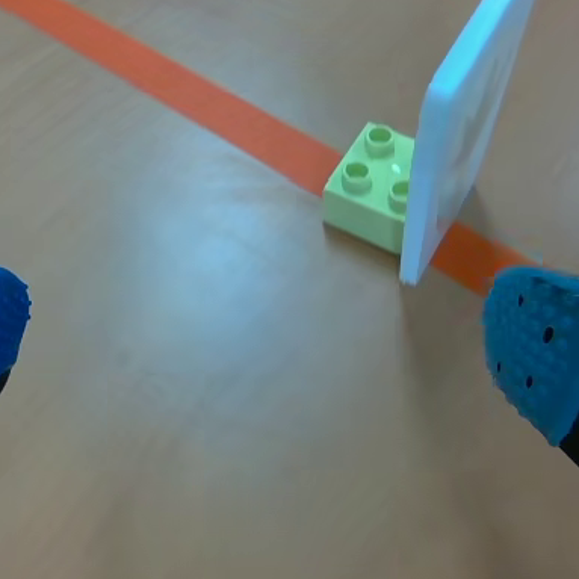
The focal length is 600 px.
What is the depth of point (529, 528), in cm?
15.2
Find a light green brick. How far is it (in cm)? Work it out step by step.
Location: (374, 186)
Edges: (359, 237), (375, 123)
Apparent span = √((375 − 359)² + (237 − 123)²) = 115 px
Physical span ≈ 3.7 cm
Depth = focal length × physical span / apparent span = 600 × 3.7 / 115 = 19.3 cm
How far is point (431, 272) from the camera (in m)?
0.19
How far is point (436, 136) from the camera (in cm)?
11.7
